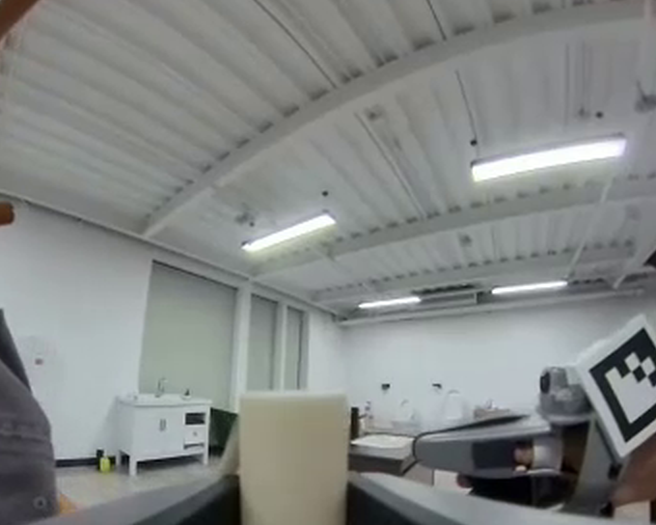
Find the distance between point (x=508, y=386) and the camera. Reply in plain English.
From the lens, point (x=508, y=386) is about 4.19 m away.
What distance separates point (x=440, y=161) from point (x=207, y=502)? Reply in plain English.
The distance from point (x=440, y=161) to point (x=207, y=502) is 2.75 m.
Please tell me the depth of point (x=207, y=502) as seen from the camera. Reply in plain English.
Looking through the camera, point (x=207, y=502) is about 0.07 m away.
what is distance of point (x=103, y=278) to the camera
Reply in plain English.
The camera sees point (x=103, y=278) at a depth of 2.59 m.
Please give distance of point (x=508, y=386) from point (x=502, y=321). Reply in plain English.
As the crow flies, point (x=508, y=386) to point (x=502, y=321) is 1.09 m.
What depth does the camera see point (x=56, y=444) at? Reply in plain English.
From the viewpoint of this photo, point (x=56, y=444) is 1.62 m away.
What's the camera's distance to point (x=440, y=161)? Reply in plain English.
From the lens, point (x=440, y=161) is about 2.46 m away.
